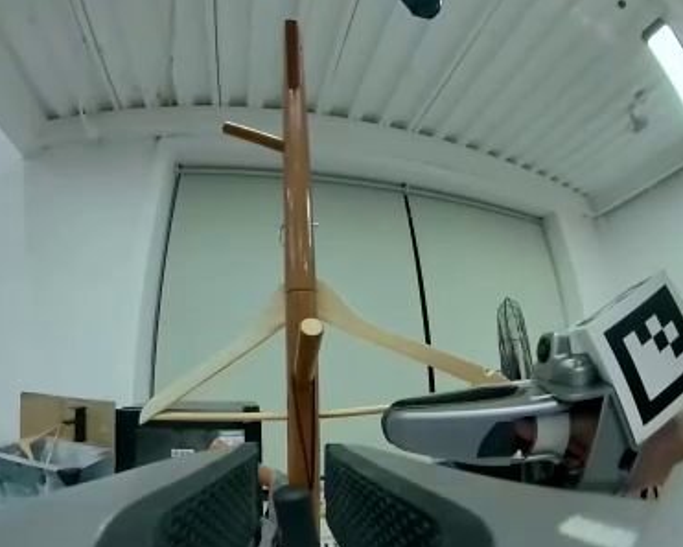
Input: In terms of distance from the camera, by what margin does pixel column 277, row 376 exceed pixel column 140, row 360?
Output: 0.321 meters
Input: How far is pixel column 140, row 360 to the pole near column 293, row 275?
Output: 1.307 meters
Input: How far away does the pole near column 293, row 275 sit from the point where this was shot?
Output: 0.273 meters
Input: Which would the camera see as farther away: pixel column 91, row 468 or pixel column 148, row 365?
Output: Pixel column 148, row 365
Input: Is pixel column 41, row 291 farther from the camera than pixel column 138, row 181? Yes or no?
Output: No
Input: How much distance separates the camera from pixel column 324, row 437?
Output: 1.374 meters
